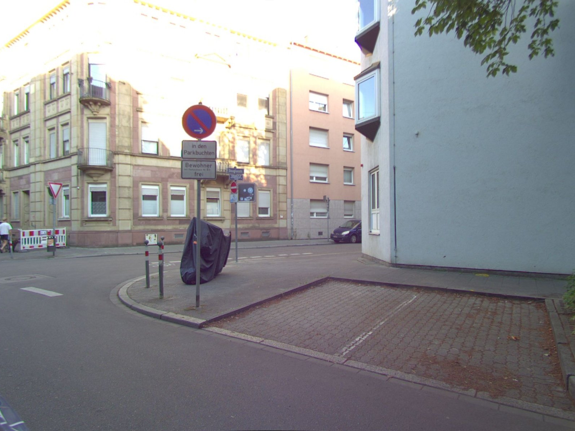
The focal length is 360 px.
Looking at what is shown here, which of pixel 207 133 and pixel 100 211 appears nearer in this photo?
pixel 207 133

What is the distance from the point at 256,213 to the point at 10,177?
17.7m

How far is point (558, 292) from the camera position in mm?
6918

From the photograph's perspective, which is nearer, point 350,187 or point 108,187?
point 108,187

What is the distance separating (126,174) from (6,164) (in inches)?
481

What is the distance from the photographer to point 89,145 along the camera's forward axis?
1941 cm

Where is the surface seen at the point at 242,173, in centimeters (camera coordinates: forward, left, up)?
(1267, 160, 146)

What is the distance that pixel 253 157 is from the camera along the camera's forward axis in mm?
24751

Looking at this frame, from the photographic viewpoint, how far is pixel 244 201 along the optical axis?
12.7m

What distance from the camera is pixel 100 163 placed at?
765 inches

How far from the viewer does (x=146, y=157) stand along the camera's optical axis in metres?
20.4

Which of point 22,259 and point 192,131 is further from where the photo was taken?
point 22,259

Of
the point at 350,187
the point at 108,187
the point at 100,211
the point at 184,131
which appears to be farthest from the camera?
the point at 350,187

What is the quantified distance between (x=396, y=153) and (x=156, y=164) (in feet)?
50.0

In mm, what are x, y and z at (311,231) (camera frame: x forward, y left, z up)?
(27372, -1832, -1165)

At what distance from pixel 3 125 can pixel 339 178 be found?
986 inches

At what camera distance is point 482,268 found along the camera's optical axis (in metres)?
8.97

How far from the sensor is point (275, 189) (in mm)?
25666

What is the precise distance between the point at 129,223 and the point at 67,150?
614 centimetres

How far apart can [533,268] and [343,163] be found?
71.0 ft

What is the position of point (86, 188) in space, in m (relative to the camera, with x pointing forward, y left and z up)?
(19.29, 11.07, 1.45)

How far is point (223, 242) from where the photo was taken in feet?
30.2

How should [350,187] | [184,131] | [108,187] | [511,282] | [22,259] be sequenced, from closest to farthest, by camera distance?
[184,131] < [511,282] < [22,259] < [108,187] < [350,187]
